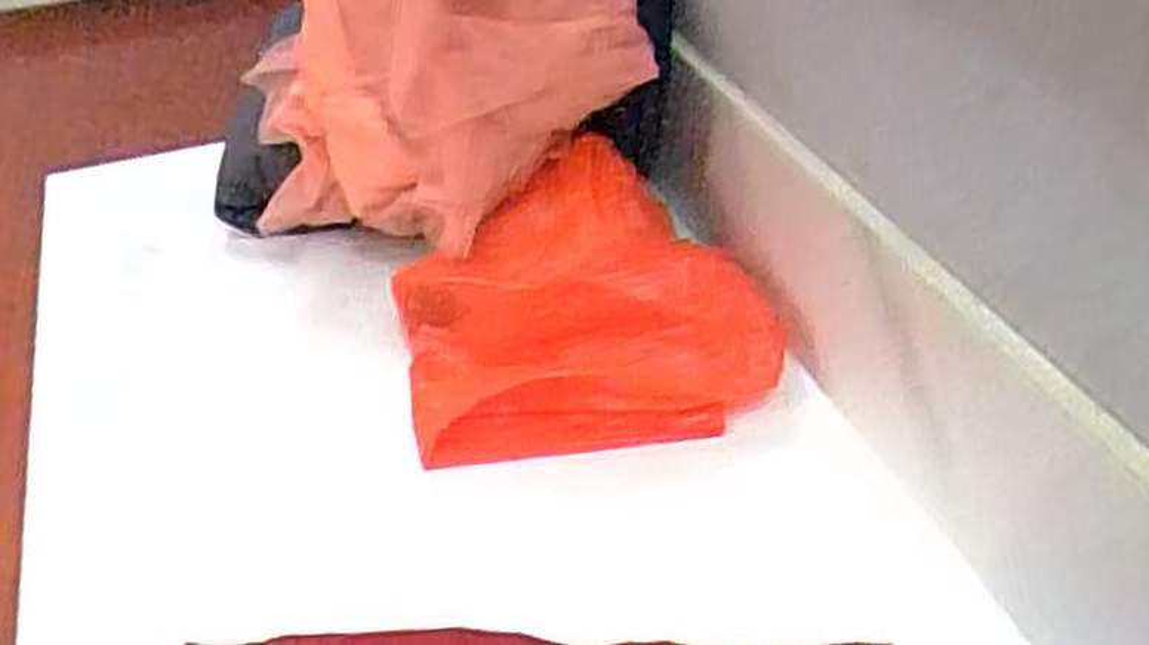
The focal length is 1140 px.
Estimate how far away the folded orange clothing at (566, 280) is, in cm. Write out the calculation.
Edges: (395, 305), (772, 305)
True size ≈ 23.8 cm
Apparent size = 772 − 395 = 377 px
Depth = focal length × true size / apparent size = 1140 × 23.8 / 377 = 72.0 cm
